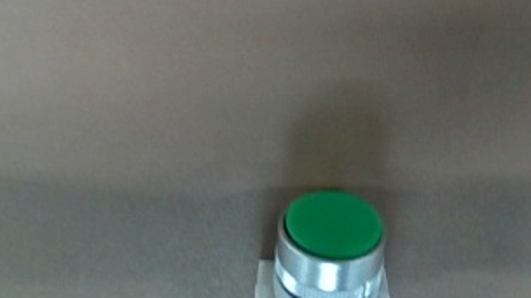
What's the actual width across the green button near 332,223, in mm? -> 24 mm
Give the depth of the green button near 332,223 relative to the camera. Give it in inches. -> 6.6 in
